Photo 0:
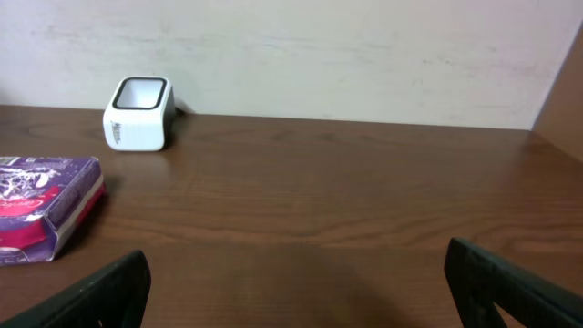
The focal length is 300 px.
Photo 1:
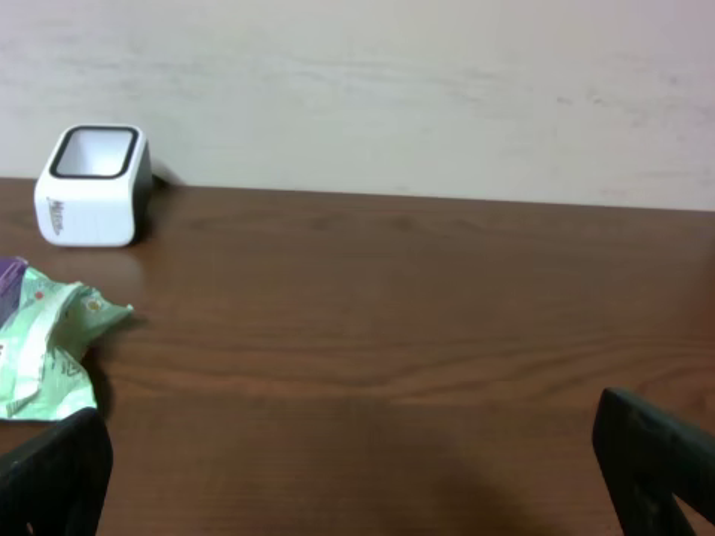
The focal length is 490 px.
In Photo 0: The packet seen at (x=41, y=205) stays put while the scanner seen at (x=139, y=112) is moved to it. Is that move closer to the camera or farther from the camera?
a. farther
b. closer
b. closer
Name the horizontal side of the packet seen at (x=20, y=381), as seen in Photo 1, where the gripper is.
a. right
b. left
a. right
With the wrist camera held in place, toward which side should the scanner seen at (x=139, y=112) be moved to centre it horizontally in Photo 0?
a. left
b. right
b. right
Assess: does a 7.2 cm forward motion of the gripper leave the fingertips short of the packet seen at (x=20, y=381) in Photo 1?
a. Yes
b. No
a. Yes
